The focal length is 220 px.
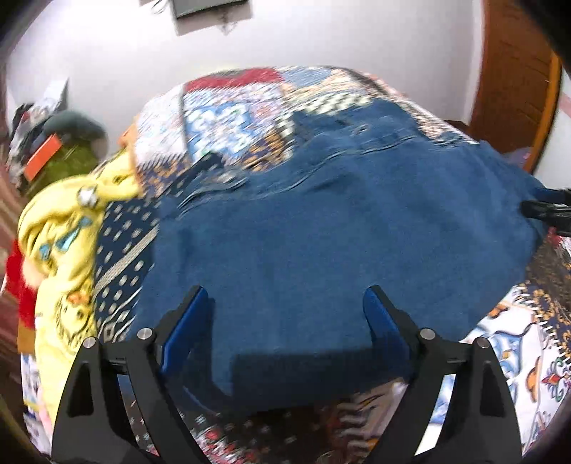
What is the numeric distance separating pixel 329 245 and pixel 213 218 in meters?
0.09

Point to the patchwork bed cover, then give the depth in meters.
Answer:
(221,118), 0.361 meters

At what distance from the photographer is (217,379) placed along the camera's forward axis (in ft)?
0.31

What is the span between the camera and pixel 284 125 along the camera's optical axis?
12.47 inches

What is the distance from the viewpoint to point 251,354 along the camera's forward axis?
0.10m

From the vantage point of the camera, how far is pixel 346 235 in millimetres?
141

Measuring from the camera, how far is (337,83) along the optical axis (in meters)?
0.36

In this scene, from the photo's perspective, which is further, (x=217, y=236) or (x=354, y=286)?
(x=217, y=236)

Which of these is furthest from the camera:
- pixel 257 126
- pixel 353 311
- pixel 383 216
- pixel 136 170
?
pixel 257 126

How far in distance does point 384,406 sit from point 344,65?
1.49 metres

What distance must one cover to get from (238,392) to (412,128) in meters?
0.30

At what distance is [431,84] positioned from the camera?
114.5 cm

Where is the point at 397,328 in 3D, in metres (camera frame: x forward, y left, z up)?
(0.071, -0.043, -0.038)

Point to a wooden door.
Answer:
[514,71]

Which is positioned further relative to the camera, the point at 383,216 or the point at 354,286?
the point at 383,216

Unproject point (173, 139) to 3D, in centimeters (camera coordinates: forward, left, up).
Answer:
(32.6, 19.8, 16.0)

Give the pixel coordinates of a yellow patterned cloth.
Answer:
[64,250]

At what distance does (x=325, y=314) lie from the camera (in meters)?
0.11

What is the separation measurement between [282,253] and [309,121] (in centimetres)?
19.0

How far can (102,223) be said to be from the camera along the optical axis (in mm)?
217

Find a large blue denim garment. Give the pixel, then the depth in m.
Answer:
(321,228), 0.146 m
